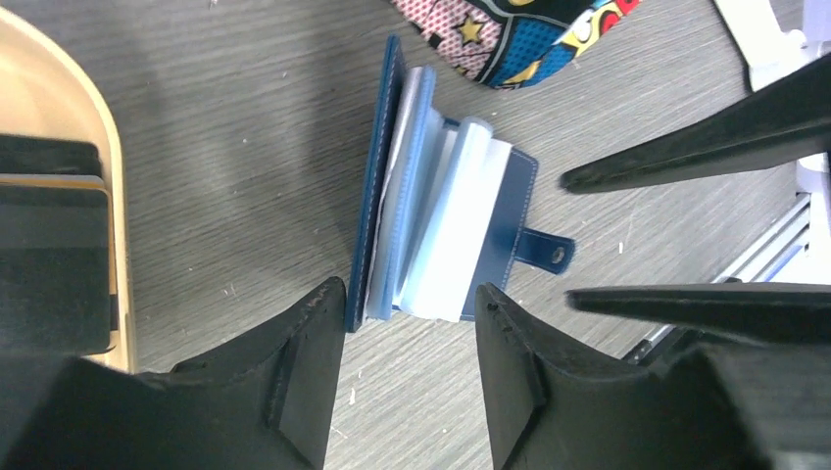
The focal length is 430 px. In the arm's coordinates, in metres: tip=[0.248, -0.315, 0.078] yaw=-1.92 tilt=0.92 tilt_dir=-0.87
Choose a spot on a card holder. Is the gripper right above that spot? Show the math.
Card holder: at (445, 235)
Going straight down, the gripper lands at: (336, 262)
Offset right in the image ~ 0.037 m
Offset up in the image ~ 0.015 m
Image right, in the arm's axes = (cos(yaw), sin(yaw)) = (cos(-1.92), sin(-1.92)) = (-0.342, -0.940)
Image up, in the arm's axes = (-sin(yaw), cos(yaw)) = (0.940, -0.342)
Move = offset right * image right + offset up * image up = 0.037 * (-0.342, -0.940) + 0.015 * (0.940, -0.342) = (0.001, -0.040) m
Goal = tip + move = (0.248, -0.315) + (0.001, -0.040) = (0.249, -0.355) m
Distance to move = sqrt(0.001**2 + (-0.040)**2) = 0.040 m
Lined up (within 0.02 m)? 0.040 >= 0.02, so no
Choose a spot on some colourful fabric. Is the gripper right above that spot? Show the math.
Colourful fabric: at (509, 41)
Going straight down, the gripper lands at: (336, 262)
Offset right in the image ~ 0.074 m
Offset up in the image ~ 0.106 m
Image right, in the arm's axes = (cos(yaw), sin(yaw)) = (cos(-1.92), sin(-1.92)) = (-0.342, -0.940)
Image up, in the arm's axes = (-sin(yaw), cos(yaw)) = (0.940, -0.342)
Move = offset right * image right + offset up * image up = 0.074 * (-0.342, -0.940) + 0.106 * (0.940, -0.342) = (0.074, -0.106) m
Goal = tip + move = (0.248, -0.315) + (0.074, -0.106) = (0.322, -0.421) m
Distance to move = sqrt(0.074**2 + (-0.106)**2) = 0.129 m
Lined up (within 0.02 m)? 0.129 >= 0.02, so no
